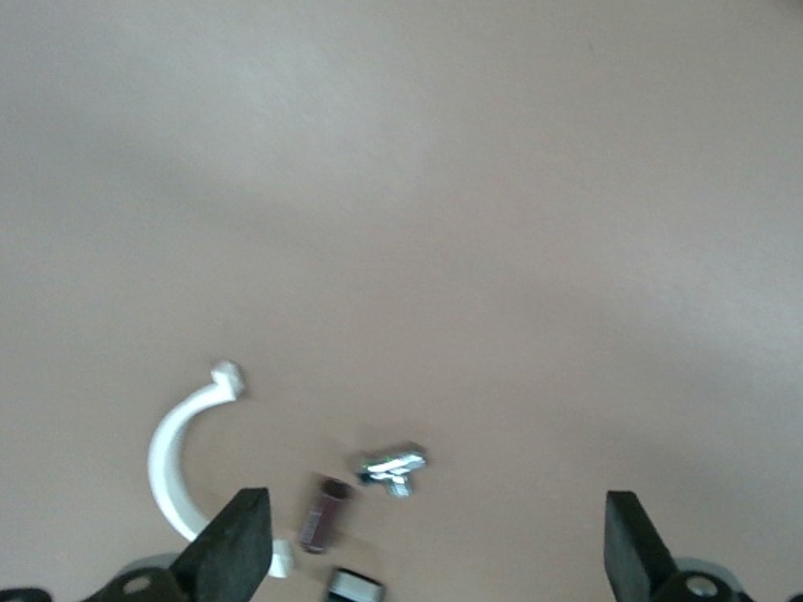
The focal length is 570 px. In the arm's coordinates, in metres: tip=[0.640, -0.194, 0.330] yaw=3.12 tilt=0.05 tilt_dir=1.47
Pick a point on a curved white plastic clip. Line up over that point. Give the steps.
Curved white plastic clip: pixel (164, 463)
Where the gripper would land: (463, 327)
Gap right in the picture ≈ -0.267 m
Gap up in the picture ≈ -0.116 m
Picture right, in the arm's axes = (cos(yaw), sin(yaw)) = (cos(3.12), sin(3.12)) = (-1.000, 0.022)
Picture up, in the arm's axes = (-sin(yaw), cos(yaw)) = (-0.022, -1.000)
Move = gap right × picture right + gap up × picture up = -0.267 × (-1.000, 0.022) + (-0.116) × (-0.022, -1.000) = (0.270, 0.110) m
Goal = tip + move = (0.640, -0.194) + (0.270, 0.110) = (0.910, -0.084) m
Length of the move = √(0.270² + 0.110²) = 0.292 m
Lined up already (within 0.02 m)? 0.292 ≥ 0.02, so no
